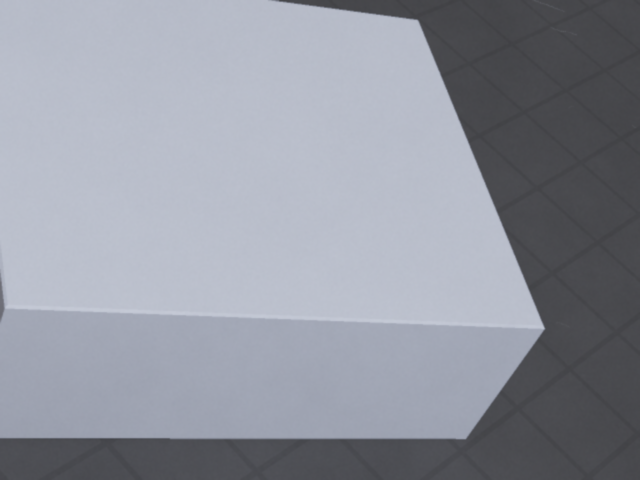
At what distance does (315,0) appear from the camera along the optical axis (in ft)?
2.315

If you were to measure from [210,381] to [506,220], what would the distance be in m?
0.211

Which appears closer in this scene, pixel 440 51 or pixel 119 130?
pixel 119 130

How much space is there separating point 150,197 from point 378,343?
9.0 cm

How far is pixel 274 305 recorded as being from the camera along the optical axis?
46.1 centimetres

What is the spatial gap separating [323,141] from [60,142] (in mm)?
99

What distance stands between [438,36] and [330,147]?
21.6 centimetres

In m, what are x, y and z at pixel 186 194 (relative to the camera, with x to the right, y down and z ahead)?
(-0.045, -0.015, 0.481)

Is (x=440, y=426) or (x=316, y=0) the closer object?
(x=440, y=426)

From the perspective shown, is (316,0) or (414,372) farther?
(316,0)

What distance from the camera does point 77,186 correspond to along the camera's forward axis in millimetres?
466

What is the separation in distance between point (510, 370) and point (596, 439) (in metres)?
0.076

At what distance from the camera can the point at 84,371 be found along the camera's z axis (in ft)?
1.497

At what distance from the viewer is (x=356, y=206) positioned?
0.507 m

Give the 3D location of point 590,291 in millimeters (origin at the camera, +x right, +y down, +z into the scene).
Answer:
(118, 23, 629)

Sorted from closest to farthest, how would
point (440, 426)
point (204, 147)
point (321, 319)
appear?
point (321, 319) < point (204, 147) < point (440, 426)

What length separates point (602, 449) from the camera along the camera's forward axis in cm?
56.7

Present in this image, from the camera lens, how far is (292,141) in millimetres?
519

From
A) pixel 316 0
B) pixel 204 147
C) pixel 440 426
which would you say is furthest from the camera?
pixel 316 0

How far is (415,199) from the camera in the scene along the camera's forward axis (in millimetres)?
521

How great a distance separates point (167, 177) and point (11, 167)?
0.053 m

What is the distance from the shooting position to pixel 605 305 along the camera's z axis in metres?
0.626

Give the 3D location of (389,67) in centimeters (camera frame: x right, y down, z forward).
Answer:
(2.8, -6.8, 57.0)
